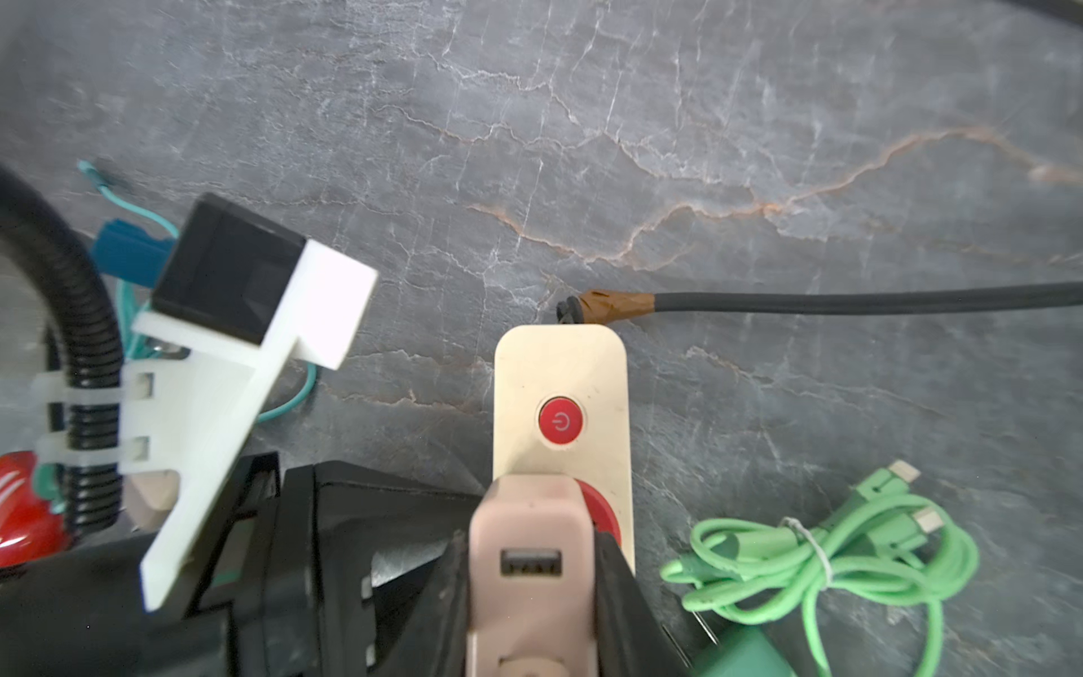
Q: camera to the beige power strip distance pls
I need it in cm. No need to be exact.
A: about 13 centimetres
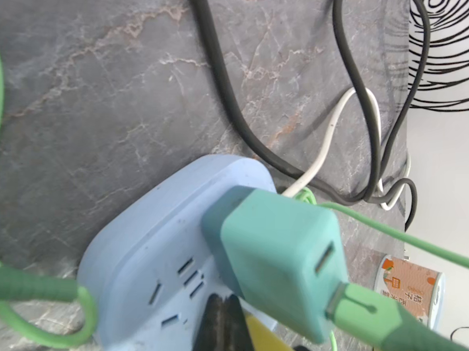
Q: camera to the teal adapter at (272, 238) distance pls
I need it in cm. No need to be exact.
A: about 8 centimetres
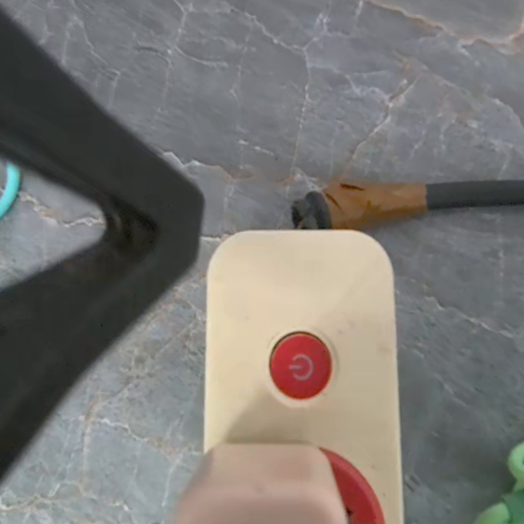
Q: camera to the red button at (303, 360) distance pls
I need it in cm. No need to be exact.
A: about 13 centimetres
